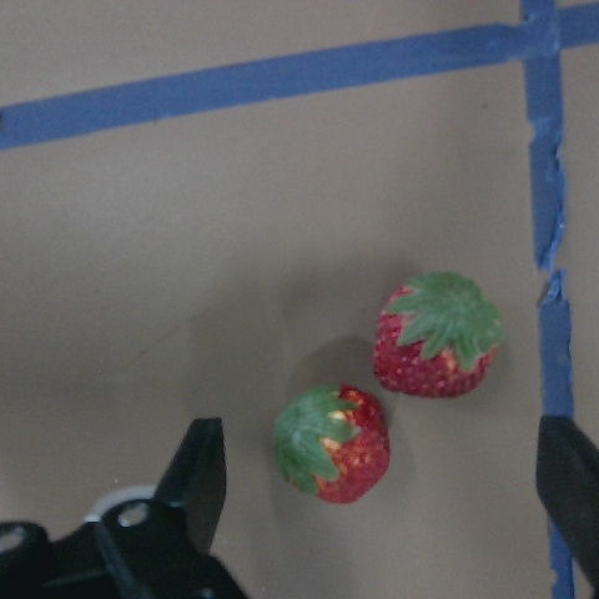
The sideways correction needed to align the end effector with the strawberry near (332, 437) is 1.3 centimetres to the left.
